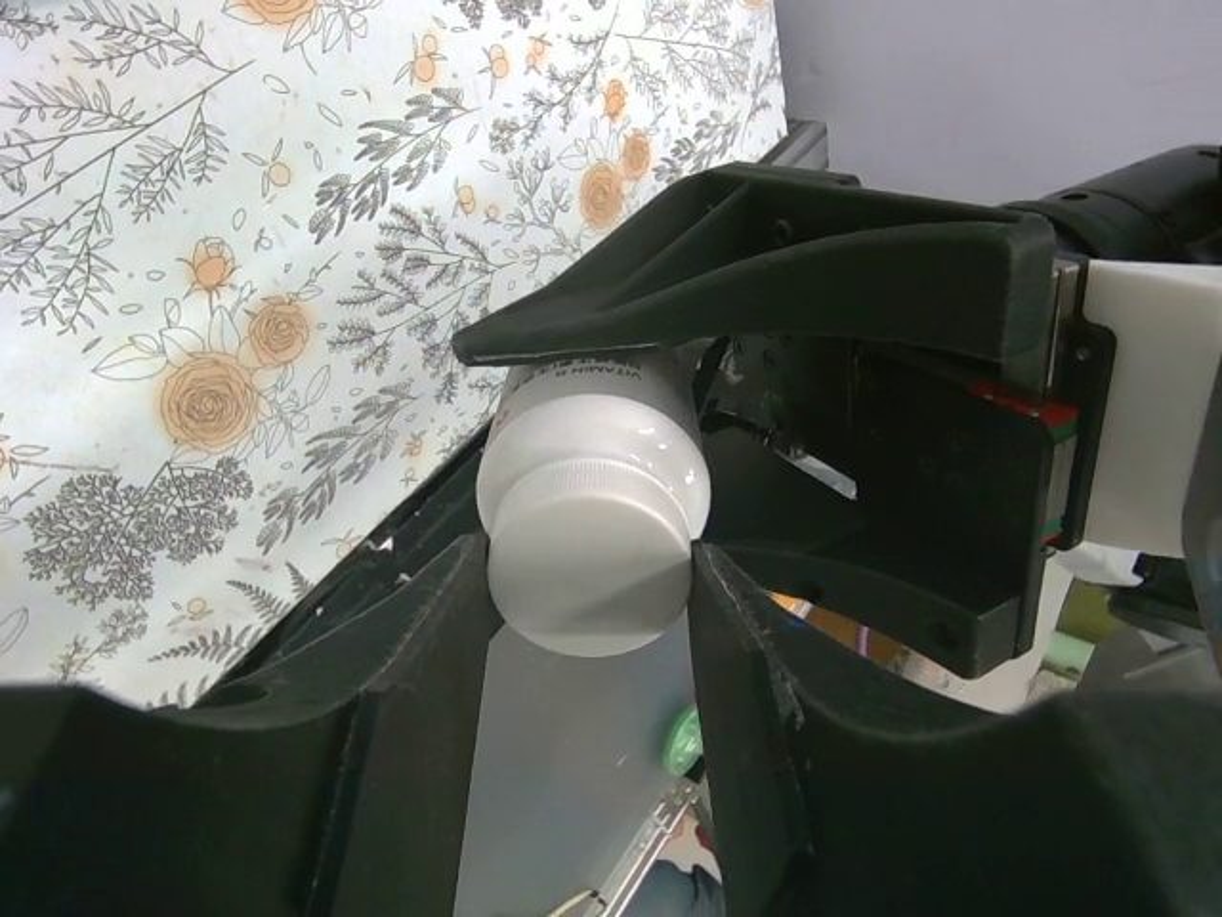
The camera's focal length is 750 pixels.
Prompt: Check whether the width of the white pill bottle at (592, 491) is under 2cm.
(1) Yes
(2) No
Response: 2

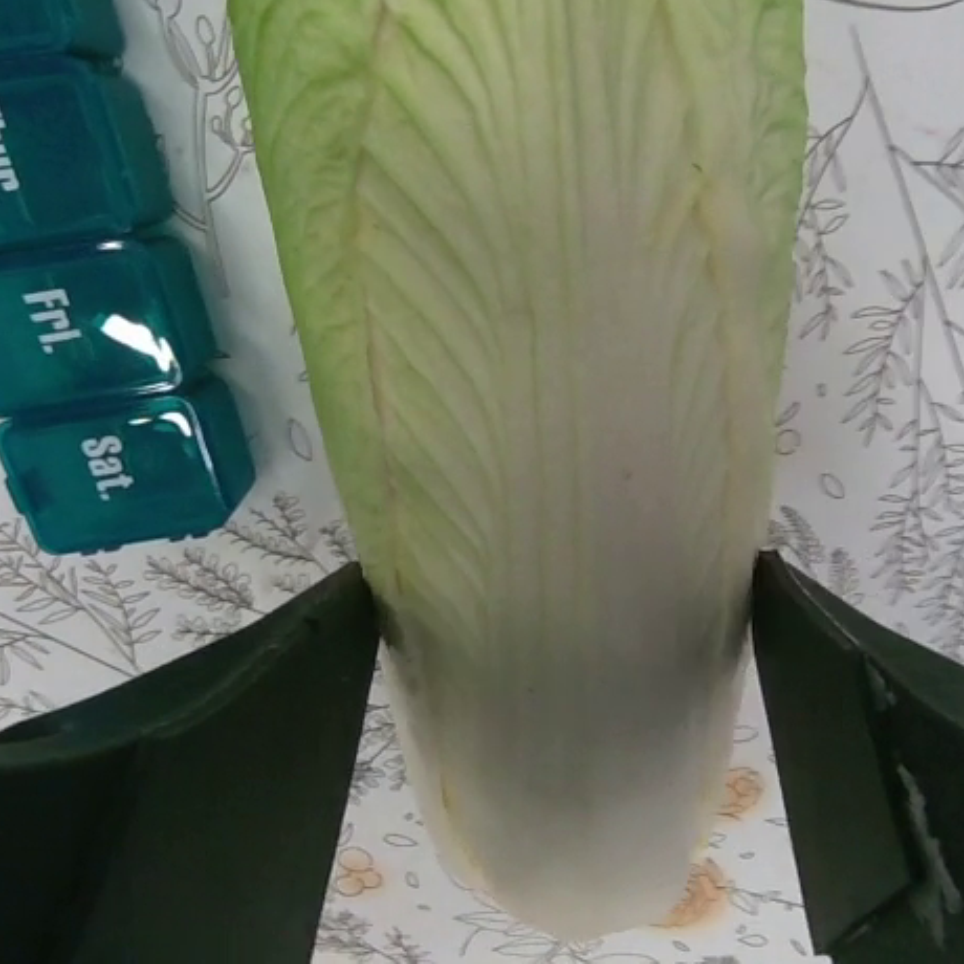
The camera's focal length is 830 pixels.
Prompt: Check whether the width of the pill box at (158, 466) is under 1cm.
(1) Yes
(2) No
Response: 2

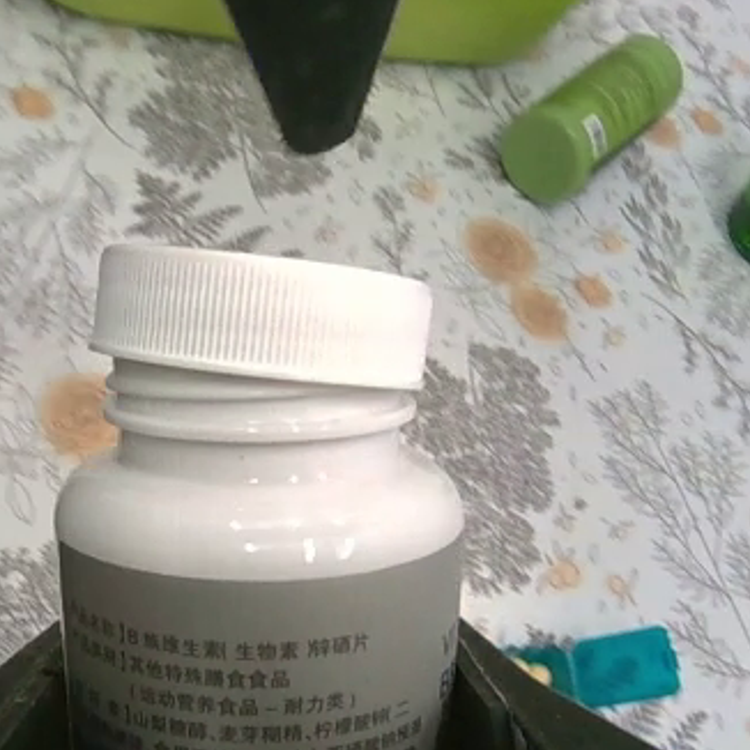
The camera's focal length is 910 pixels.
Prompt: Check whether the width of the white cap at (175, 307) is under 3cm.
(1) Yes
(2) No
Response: 1

